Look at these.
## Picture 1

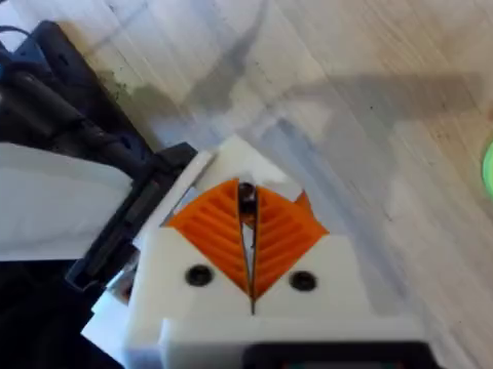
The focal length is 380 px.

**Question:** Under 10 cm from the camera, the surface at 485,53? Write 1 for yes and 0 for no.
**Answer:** 0

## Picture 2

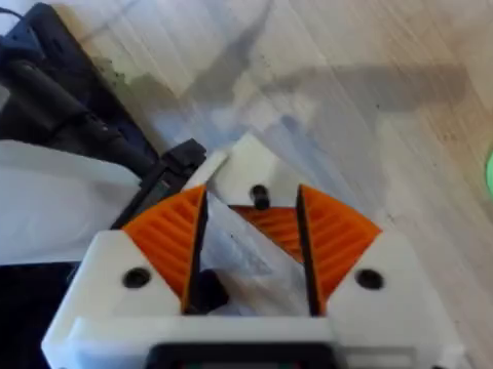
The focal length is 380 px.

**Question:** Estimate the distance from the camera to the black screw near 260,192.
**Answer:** 20.5 cm

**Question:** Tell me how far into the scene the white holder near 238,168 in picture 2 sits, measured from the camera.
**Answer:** 20.2 cm

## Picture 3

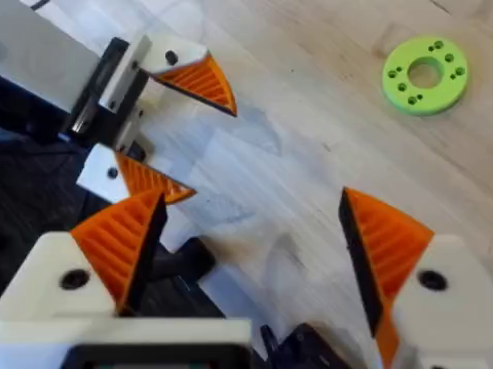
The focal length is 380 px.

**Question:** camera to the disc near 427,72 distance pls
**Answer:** 43.3 cm

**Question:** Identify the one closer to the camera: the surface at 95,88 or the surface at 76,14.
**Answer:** the surface at 95,88

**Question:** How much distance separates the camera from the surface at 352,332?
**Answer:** 43.2 cm

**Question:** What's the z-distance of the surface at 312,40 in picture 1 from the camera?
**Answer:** 35.2 cm

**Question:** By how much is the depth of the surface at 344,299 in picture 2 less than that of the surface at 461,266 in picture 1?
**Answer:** 26.4 cm

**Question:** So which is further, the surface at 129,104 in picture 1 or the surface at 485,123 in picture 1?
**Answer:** the surface at 129,104 in picture 1

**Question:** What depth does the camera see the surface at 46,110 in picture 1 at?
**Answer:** 22.5 cm

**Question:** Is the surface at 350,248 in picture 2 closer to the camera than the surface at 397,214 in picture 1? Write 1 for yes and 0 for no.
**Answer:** 1

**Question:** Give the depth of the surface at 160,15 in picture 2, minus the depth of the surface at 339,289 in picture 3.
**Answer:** -7.6 cm

